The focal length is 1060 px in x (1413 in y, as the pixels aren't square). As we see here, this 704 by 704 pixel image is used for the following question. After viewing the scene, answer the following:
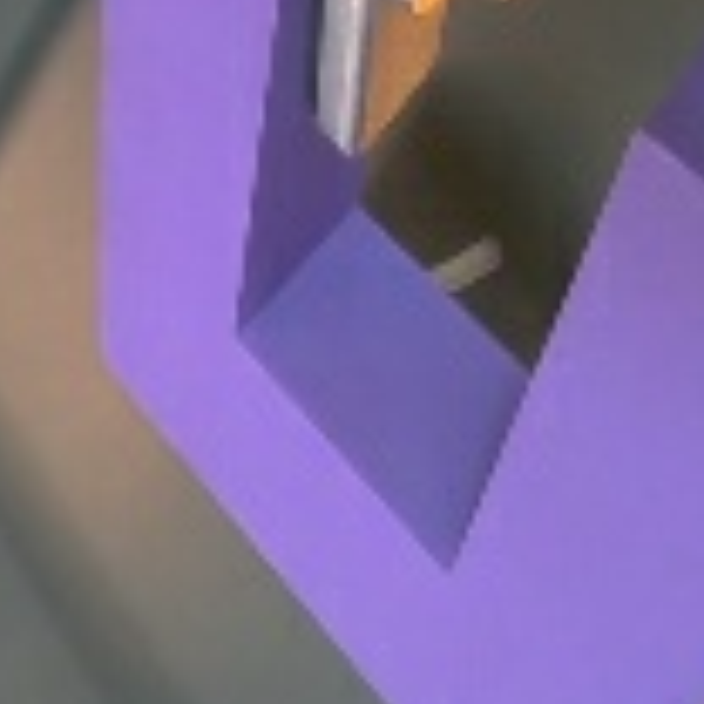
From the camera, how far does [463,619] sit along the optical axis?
0.159 meters

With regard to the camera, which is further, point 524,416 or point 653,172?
point 524,416

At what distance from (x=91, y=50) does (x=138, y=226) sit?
0.324 metres

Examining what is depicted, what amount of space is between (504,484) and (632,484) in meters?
0.018

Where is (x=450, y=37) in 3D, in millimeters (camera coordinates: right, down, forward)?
(38, -94, 419)

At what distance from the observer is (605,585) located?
13.6 centimetres

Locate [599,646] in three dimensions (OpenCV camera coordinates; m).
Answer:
(0.031, 0.028, 0.143)

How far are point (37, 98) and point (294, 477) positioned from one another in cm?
35.2

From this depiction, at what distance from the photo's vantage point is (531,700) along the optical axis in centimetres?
15.8

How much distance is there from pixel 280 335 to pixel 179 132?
0.101ft

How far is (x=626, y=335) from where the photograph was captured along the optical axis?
4.55 inches

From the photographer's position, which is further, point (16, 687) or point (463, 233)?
point (16, 687)

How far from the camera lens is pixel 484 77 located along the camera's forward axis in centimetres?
41.7

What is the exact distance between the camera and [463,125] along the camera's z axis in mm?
420

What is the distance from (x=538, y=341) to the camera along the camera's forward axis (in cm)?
41.2

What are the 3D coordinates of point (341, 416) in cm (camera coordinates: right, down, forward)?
(-0.2, 0.7, 16.2)

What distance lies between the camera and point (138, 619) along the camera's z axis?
1.573ft

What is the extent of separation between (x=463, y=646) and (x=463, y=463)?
20mm

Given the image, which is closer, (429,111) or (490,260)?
(490,260)

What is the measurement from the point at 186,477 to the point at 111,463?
38 millimetres

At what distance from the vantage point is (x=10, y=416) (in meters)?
0.494

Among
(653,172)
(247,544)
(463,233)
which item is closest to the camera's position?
(653,172)

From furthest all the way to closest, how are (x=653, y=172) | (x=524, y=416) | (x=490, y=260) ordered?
(x=490, y=260) → (x=524, y=416) → (x=653, y=172)
